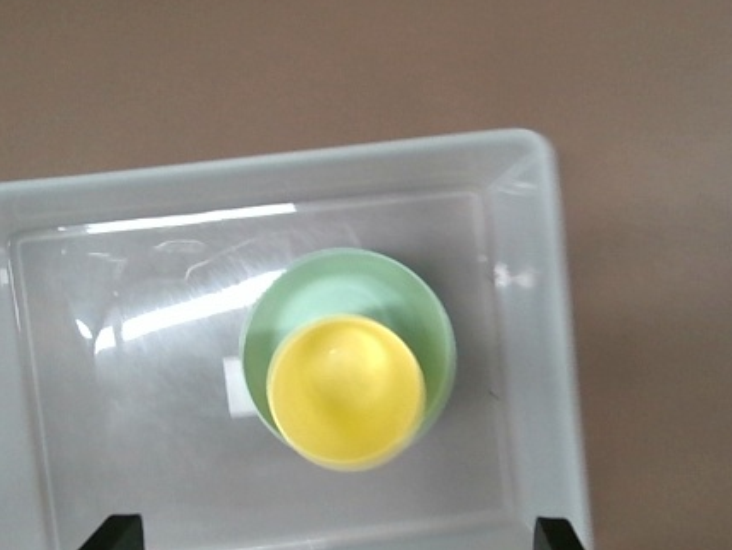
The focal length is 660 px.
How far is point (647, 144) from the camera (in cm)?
42.7
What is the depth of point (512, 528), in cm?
41.9
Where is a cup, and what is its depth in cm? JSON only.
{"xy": [347, 352], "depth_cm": 33.3}
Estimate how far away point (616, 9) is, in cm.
42.3
